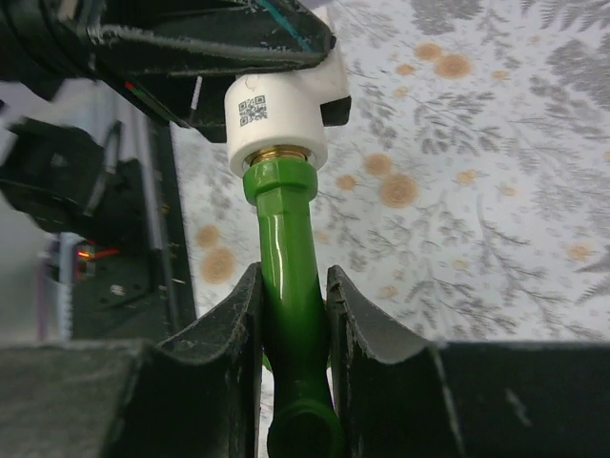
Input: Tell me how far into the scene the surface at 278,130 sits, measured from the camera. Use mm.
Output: about 131 millimetres
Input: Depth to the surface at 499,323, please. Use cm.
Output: about 30.3 centimetres
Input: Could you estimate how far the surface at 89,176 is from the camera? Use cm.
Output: about 34.6 centimetres
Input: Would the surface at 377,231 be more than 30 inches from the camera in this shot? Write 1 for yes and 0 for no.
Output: 0
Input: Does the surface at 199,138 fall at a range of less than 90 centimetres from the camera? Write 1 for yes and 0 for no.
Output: 1
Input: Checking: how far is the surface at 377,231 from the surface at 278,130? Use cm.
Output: about 25.2 centimetres
